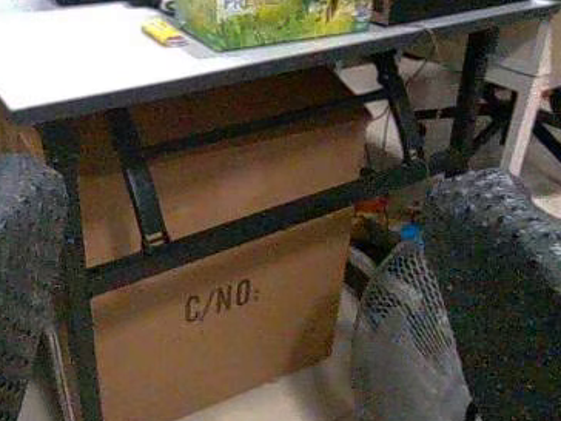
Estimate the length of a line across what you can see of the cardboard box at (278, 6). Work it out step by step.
True size ≈ 21.7 cm
Edges: (176, 6), (370, 6)
Apparent size = 370 - 176 = 194 px
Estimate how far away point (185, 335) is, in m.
0.993
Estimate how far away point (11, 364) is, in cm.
7.7
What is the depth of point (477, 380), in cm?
8.6
